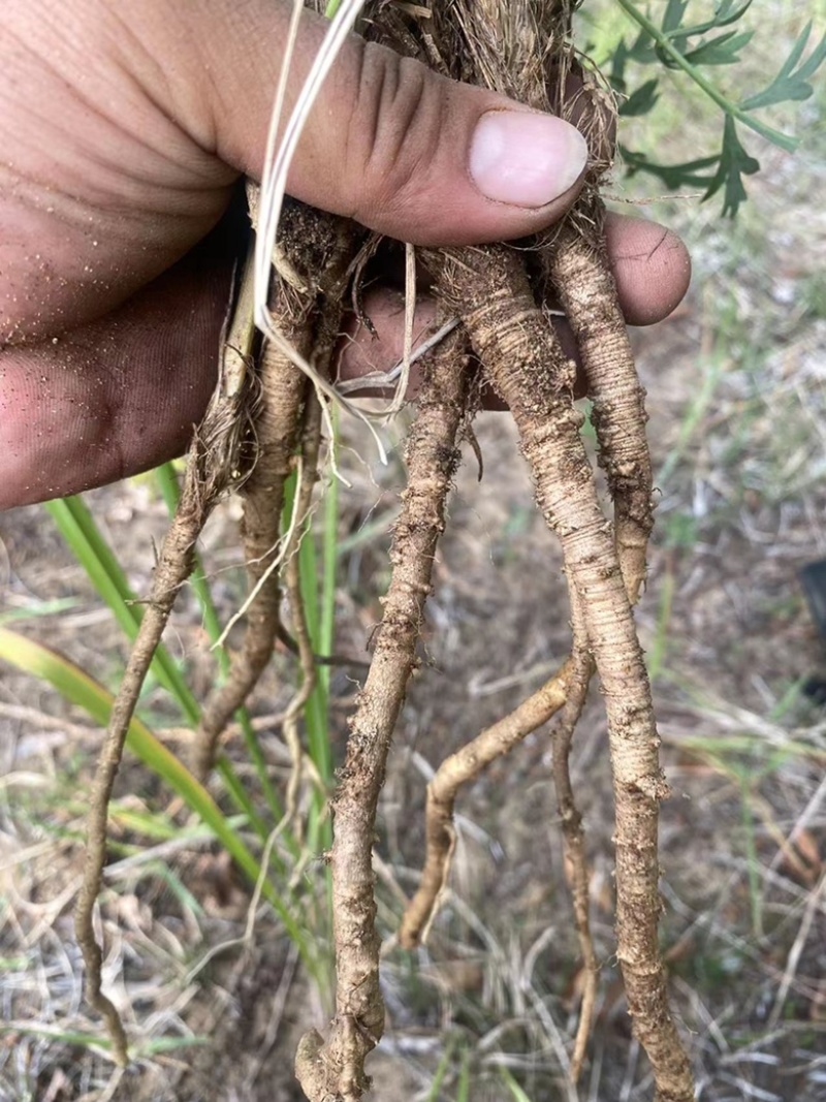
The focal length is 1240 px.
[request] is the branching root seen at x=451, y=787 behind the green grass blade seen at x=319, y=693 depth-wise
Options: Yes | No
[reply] No
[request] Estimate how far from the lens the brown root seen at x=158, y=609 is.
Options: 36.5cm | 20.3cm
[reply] 20.3cm
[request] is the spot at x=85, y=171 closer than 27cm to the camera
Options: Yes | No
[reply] Yes
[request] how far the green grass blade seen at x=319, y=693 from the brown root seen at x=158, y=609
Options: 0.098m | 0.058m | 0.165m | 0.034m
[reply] 0.058m
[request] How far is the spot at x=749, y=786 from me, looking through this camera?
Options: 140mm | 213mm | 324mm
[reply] 324mm
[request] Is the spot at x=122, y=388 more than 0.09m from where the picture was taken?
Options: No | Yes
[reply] Yes
